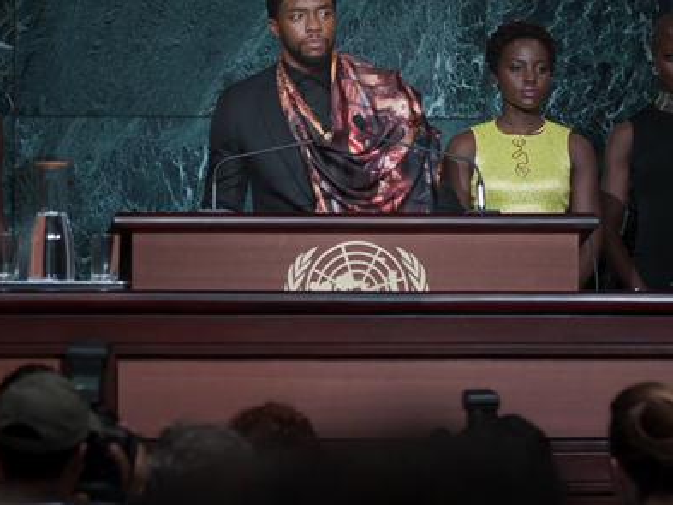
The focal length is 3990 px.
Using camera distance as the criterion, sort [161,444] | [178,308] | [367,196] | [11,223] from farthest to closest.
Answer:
[11,223] → [367,196] → [178,308] → [161,444]

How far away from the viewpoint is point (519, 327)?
10.2 metres

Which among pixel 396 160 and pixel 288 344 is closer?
pixel 288 344

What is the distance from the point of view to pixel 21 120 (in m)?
18.1

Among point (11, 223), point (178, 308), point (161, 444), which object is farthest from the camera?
point (11, 223)

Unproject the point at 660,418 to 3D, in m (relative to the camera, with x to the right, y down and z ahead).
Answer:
(0.51, 0.26, 6.25)

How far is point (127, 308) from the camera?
10.00 metres

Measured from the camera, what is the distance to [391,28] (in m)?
18.3

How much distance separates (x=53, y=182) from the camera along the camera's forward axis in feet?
37.8

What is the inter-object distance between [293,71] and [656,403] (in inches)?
299

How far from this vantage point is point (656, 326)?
10177 mm

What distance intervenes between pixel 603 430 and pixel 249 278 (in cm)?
166

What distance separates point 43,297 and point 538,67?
15.0ft

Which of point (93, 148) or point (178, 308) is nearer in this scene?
point (178, 308)

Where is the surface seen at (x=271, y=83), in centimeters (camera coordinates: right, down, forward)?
(-22, -59, 1378)

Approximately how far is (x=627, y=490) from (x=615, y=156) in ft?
30.6

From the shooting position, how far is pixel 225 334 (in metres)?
10.1

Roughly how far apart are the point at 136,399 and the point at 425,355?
748 millimetres

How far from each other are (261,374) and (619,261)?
4016 millimetres

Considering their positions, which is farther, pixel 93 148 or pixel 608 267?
pixel 93 148

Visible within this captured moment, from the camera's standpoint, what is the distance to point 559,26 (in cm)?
1823

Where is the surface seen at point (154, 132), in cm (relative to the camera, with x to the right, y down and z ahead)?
(-83, -55, 1825)

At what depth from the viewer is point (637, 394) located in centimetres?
639
